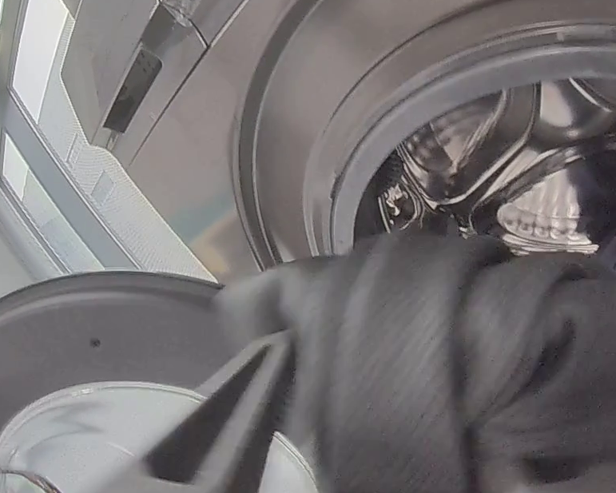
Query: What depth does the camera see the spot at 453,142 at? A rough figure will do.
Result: roughly 52 cm
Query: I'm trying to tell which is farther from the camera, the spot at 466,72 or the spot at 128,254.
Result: the spot at 128,254
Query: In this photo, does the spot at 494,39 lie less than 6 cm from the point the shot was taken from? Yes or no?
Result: no
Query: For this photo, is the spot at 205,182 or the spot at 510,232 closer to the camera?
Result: the spot at 205,182
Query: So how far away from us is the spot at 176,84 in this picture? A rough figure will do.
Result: roughly 26 cm
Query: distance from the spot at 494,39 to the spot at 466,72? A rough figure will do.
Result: roughly 2 cm
